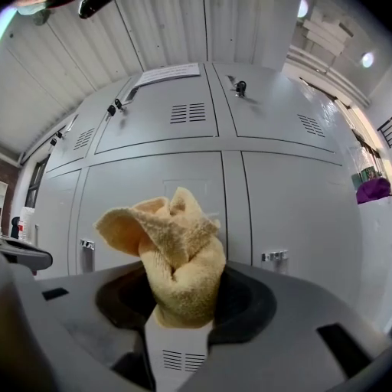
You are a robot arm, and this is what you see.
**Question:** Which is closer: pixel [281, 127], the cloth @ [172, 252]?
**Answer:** the cloth @ [172, 252]

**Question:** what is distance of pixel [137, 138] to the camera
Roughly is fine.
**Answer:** roughly 191 mm

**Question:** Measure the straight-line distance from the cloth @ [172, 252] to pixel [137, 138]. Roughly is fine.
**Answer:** roughly 214 mm

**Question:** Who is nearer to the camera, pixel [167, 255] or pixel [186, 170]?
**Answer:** pixel [167, 255]

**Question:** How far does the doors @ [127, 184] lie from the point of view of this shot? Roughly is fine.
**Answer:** roughly 165 mm

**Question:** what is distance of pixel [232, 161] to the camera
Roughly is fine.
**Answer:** roughly 164 mm

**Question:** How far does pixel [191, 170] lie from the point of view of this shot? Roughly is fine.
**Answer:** roughly 164 mm

